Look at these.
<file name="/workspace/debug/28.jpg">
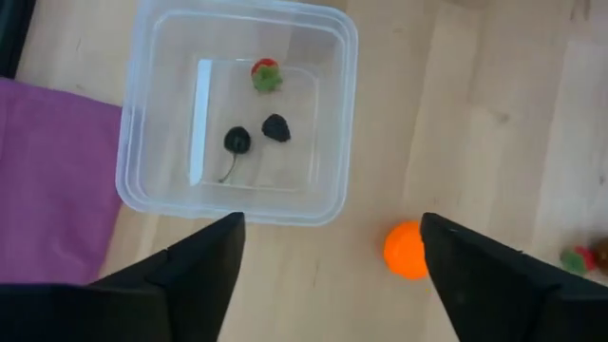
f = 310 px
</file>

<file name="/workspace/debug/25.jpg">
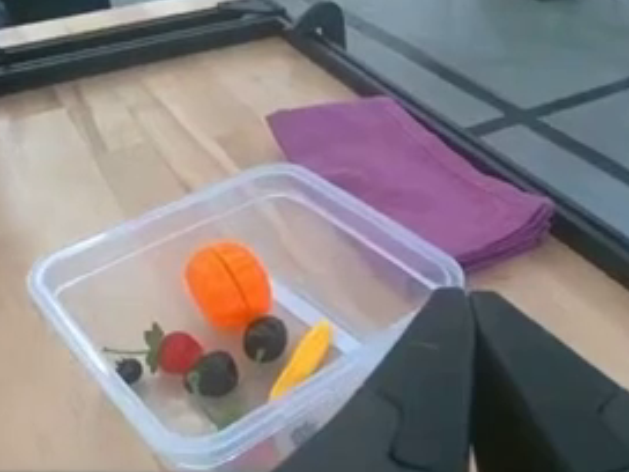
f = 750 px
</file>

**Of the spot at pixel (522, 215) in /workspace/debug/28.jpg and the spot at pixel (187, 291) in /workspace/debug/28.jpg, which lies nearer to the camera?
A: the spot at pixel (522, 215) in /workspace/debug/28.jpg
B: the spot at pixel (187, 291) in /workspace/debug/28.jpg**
B

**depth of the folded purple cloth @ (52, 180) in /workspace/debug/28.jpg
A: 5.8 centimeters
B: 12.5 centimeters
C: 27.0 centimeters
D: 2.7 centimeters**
C

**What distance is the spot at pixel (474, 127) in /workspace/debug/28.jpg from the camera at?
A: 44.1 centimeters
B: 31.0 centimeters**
B

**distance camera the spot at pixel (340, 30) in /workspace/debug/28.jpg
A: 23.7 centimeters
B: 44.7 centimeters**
A

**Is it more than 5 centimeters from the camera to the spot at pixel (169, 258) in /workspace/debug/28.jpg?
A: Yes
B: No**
A

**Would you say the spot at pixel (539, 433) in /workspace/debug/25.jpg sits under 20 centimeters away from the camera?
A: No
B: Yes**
B

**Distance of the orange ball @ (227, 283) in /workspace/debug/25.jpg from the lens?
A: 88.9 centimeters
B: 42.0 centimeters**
B

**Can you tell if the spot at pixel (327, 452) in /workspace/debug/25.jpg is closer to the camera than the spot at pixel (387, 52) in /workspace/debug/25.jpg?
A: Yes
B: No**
A

